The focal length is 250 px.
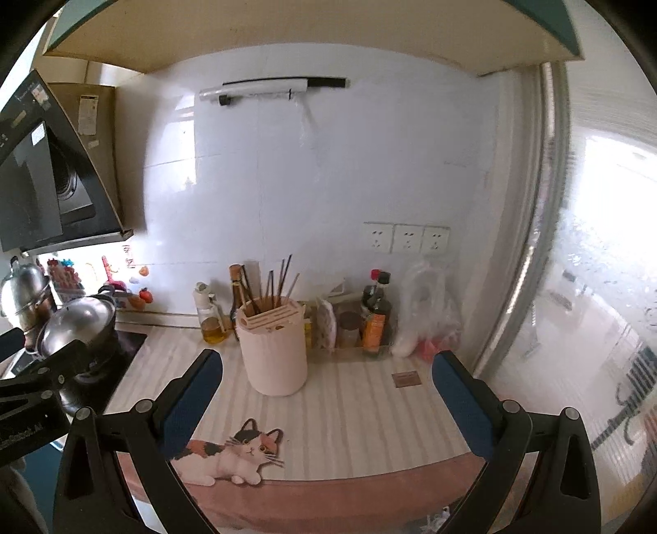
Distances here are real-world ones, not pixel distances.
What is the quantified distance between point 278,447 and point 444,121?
81.2cm

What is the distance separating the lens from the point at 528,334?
48.5 cm

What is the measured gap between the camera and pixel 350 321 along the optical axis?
0.618m

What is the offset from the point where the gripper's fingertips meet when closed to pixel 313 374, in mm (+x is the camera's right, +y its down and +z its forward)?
(-44, 195, 461)

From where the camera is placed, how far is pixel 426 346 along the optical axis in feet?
1.986

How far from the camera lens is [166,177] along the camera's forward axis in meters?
0.503

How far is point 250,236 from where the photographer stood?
60.6 centimetres

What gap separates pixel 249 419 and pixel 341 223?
49.8cm

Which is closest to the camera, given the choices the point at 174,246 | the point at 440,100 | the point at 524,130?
the point at 524,130

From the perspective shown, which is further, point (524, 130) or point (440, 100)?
point (440, 100)

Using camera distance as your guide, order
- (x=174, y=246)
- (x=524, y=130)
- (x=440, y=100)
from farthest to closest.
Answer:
1. (x=174, y=246)
2. (x=440, y=100)
3. (x=524, y=130)

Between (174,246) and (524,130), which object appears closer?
(524,130)

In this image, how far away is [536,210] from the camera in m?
0.396

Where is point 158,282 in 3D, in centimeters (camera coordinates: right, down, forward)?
(-52.0, 0.8, 63.8)

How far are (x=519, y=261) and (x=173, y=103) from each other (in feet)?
2.981

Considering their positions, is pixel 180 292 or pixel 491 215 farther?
pixel 180 292

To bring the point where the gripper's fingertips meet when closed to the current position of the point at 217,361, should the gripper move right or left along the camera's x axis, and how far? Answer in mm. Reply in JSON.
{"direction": "left", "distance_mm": 53}

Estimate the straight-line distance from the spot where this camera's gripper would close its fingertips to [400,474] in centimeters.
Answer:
42.5

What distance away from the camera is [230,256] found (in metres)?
0.626

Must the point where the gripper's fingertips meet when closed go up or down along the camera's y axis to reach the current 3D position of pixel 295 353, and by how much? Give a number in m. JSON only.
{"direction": "down", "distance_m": 0.111}

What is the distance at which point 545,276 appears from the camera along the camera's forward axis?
0.437m

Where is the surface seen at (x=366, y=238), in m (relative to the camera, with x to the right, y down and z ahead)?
(0.087, -0.104, 0.631)

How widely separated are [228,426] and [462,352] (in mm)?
652

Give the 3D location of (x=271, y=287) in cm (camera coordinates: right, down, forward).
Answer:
(-14.8, 2.0, 61.5)

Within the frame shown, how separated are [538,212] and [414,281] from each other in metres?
0.339

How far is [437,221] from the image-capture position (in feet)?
2.033

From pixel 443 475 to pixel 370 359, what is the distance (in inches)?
14.11
